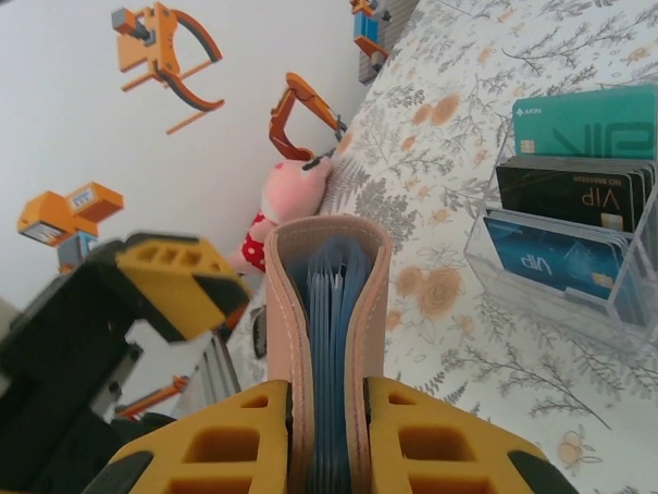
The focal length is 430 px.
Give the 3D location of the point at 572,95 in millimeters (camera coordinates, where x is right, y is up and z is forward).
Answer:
(135, 84, 236)

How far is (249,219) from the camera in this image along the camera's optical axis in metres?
0.743

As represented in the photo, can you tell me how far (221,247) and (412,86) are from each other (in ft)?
1.323

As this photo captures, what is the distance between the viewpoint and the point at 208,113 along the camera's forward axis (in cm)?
67.4

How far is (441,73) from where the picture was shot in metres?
0.511

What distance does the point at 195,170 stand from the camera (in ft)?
2.256

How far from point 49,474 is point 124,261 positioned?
9.2cm

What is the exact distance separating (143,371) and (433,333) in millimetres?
585

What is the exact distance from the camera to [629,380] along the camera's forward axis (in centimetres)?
21.8

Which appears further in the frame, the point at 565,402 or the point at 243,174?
the point at 243,174

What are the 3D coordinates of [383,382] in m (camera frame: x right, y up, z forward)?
(0.011, -0.028, 0.089)

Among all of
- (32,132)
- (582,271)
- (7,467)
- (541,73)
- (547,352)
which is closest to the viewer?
(7,467)

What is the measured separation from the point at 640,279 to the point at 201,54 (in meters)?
0.642

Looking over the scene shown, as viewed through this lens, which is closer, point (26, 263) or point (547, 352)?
point (547, 352)

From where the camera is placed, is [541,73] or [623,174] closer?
[623,174]

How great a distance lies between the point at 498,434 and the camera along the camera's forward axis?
68 mm

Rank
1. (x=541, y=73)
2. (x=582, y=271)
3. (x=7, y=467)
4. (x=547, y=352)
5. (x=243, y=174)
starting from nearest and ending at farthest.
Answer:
(x=7, y=467) → (x=582, y=271) → (x=547, y=352) → (x=541, y=73) → (x=243, y=174)

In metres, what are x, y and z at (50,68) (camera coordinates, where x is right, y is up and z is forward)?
(-0.383, 0.246, 0.581)

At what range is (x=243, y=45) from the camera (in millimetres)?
668

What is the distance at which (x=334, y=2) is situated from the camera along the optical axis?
0.704m

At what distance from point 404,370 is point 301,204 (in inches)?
12.01

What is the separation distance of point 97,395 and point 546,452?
0.237 meters

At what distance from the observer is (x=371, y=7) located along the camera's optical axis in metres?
0.729
